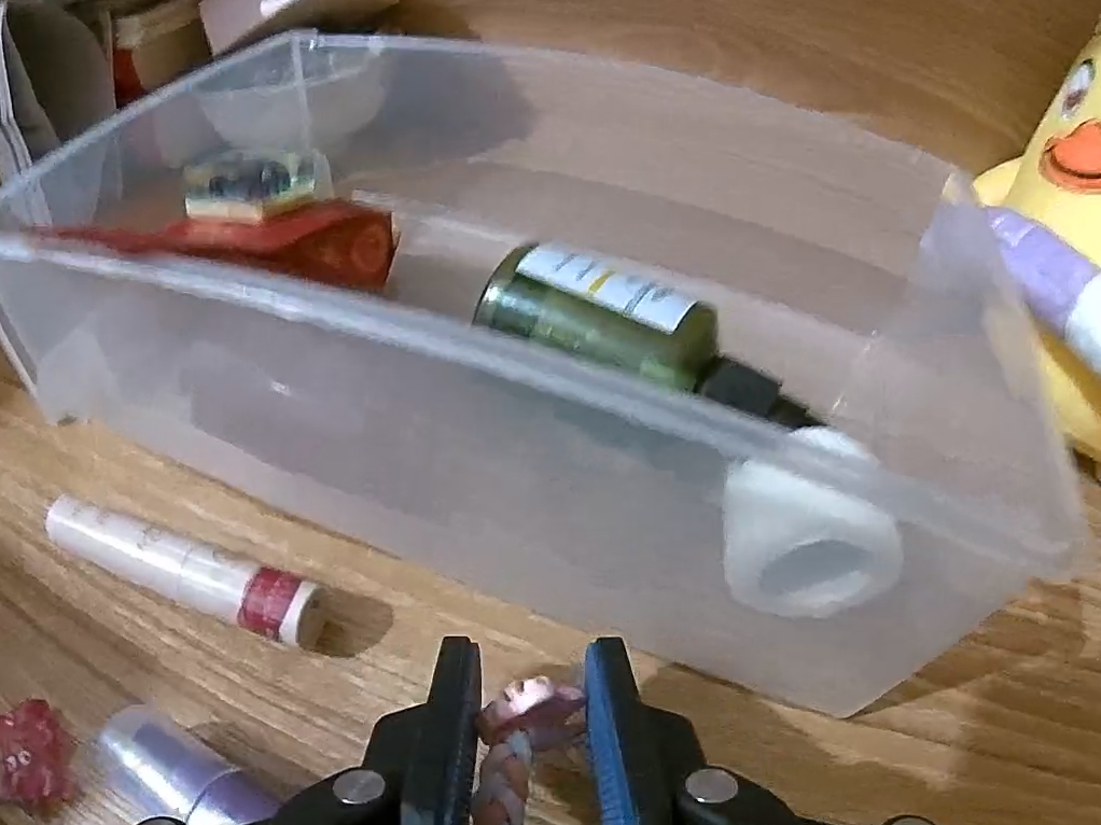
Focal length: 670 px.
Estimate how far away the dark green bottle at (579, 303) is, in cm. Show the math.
Real size ≈ 5.6 cm
Edges: (492, 275), (716, 349)
Apparent size = √((716 − 492)² + (349 − 275)²) = 236 px
Depth = focal length × real size ÷ apparent size = 670 × 5.6 ÷ 236 = 15.9 cm
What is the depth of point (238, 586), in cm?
13.3
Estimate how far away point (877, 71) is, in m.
0.22
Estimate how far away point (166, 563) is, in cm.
13.6
